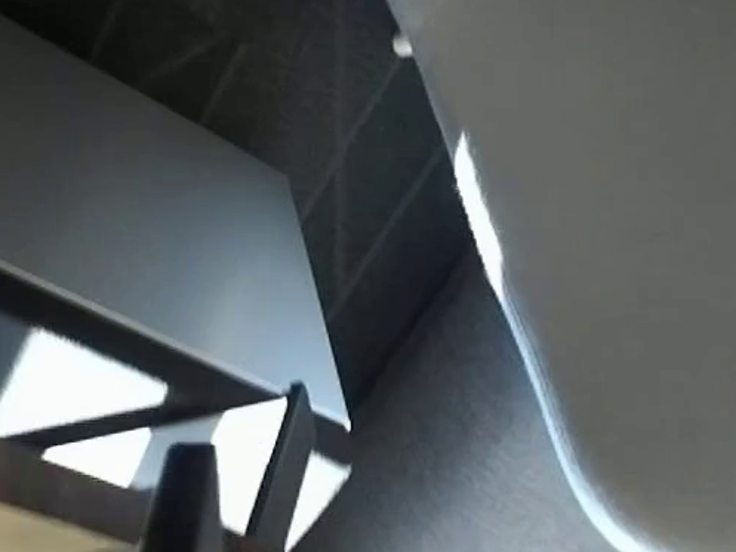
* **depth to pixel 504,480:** 125.0 cm.
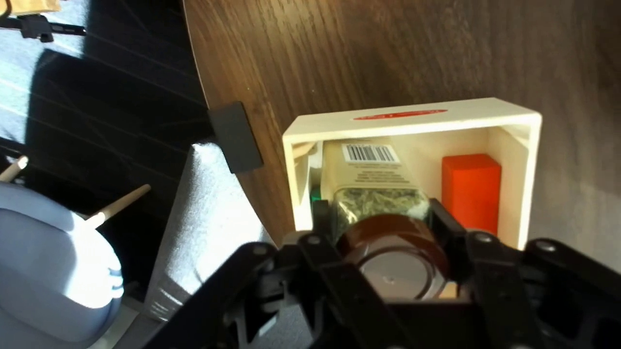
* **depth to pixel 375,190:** 15.3 cm.
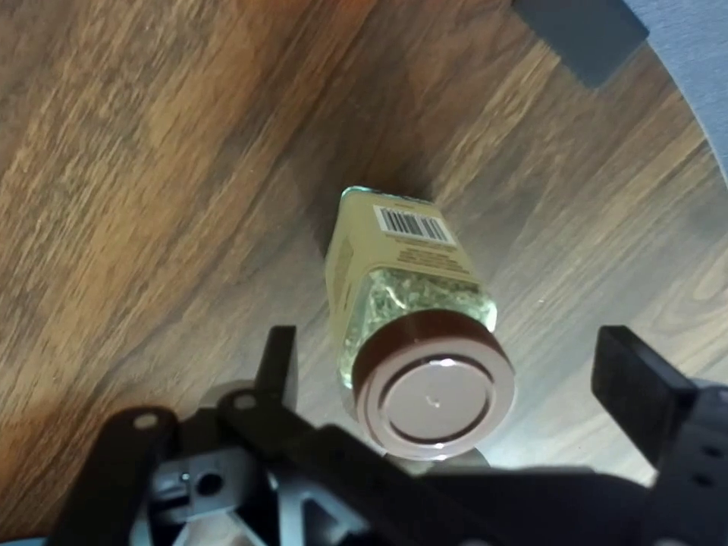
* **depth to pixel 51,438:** 27.5 cm.
